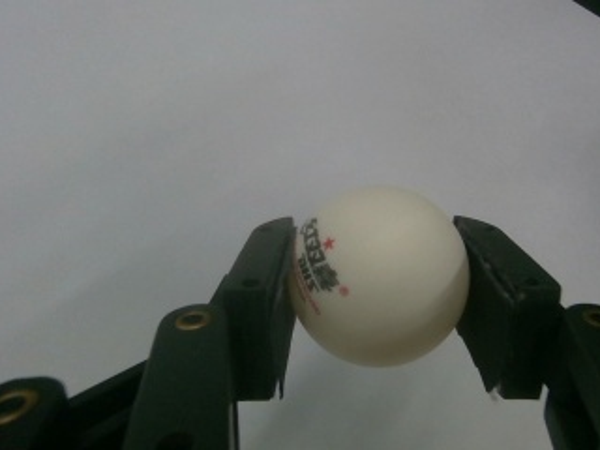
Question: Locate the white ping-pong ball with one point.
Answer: 379,274

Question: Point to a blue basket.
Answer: I don't see the blue basket anywhere in the frame.

